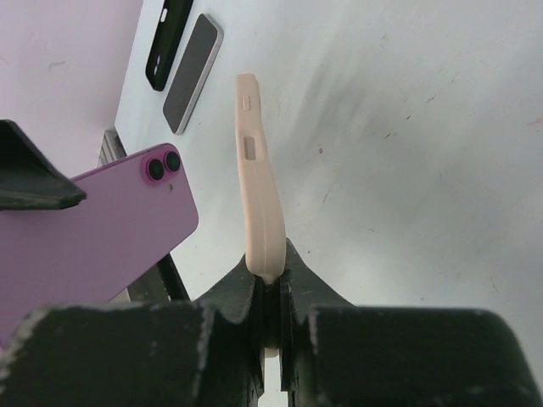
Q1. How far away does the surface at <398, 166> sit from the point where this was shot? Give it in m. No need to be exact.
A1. 0.20 metres

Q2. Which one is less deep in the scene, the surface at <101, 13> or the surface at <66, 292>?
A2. the surface at <66, 292>

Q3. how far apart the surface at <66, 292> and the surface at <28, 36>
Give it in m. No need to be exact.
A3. 0.67 metres

